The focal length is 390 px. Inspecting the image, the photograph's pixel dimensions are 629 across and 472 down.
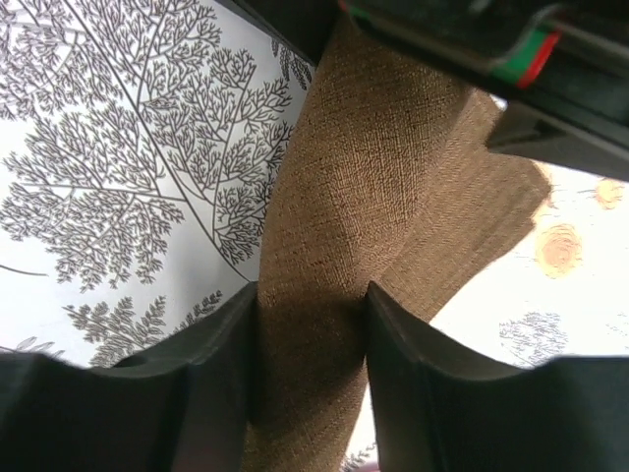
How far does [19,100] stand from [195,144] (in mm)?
56

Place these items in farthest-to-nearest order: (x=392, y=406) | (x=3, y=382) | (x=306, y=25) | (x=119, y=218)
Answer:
(x=119, y=218), (x=306, y=25), (x=392, y=406), (x=3, y=382)

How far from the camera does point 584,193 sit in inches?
7.25

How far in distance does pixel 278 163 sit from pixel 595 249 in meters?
0.164

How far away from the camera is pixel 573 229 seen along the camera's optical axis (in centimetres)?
18.6

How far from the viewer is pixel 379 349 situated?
11.1 cm

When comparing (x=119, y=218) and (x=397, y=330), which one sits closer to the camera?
(x=397, y=330)

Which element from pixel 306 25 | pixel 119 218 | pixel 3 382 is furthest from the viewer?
pixel 119 218

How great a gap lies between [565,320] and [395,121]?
0.491ft

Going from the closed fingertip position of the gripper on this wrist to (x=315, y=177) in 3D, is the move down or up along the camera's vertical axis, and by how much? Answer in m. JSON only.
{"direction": "up", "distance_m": 0.039}

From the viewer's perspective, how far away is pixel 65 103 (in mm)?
126

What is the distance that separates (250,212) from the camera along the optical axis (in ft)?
0.484

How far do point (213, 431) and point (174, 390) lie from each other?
0.094ft

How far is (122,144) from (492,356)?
187mm

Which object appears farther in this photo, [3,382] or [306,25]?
[306,25]

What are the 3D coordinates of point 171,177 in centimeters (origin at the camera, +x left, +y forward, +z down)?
(5.2, 13.8, -2.3)

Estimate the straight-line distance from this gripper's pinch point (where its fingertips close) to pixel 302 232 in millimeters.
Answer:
35

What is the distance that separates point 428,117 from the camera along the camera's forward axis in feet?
0.396

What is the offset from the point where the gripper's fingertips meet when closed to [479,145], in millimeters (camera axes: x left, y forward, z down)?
(-70, 10, -59)

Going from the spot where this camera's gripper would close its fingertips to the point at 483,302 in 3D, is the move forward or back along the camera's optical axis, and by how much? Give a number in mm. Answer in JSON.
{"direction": "forward", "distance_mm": 32}

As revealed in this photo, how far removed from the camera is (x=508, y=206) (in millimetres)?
173

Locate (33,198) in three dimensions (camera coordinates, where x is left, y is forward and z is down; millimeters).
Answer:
(95, 129, -14)

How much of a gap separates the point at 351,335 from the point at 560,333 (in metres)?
0.133

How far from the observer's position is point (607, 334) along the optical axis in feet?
0.670

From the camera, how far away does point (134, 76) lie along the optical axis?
0.130 metres

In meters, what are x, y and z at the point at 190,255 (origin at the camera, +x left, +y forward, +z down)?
(0.047, 0.145, 0.006)
